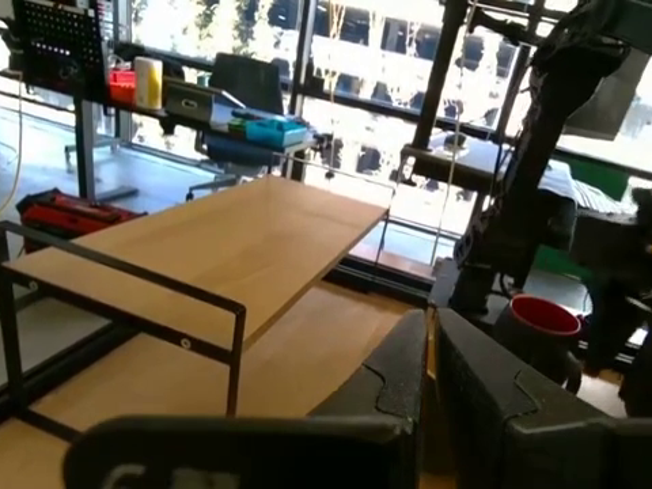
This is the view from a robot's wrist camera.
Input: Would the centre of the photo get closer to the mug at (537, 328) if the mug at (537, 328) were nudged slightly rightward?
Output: No.
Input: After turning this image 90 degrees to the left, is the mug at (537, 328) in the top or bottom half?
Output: Top.
